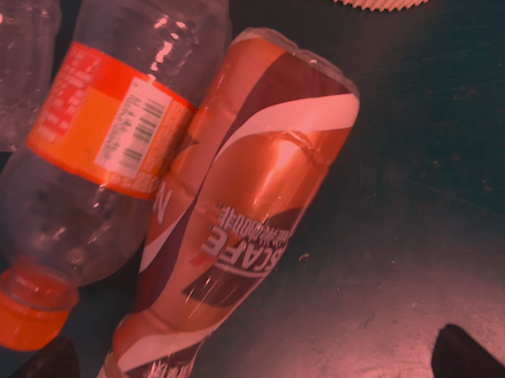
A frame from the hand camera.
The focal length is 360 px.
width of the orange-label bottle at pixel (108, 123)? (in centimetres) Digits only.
4.7
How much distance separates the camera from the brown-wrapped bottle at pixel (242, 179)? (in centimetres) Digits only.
12.1
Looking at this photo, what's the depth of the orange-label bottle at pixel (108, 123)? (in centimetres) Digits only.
12.7
